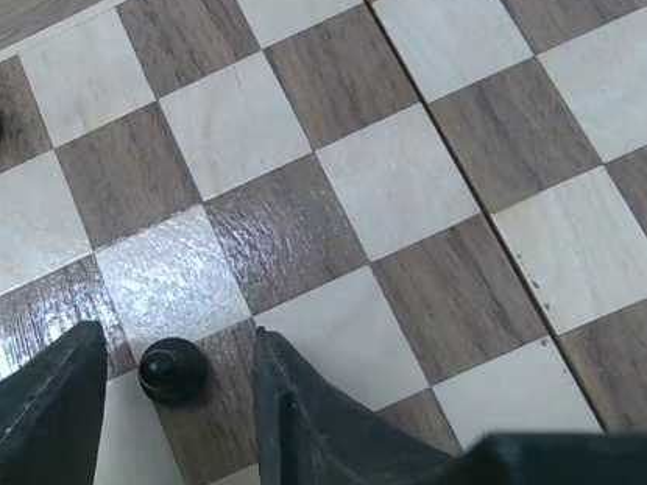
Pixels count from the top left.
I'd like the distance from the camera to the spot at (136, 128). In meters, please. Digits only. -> 0.167
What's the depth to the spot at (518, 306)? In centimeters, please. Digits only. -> 15.8
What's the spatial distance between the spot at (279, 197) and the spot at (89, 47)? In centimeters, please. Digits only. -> 6.6
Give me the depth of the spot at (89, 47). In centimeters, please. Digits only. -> 17.2
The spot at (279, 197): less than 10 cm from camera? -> no
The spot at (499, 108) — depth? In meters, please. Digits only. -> 0.170
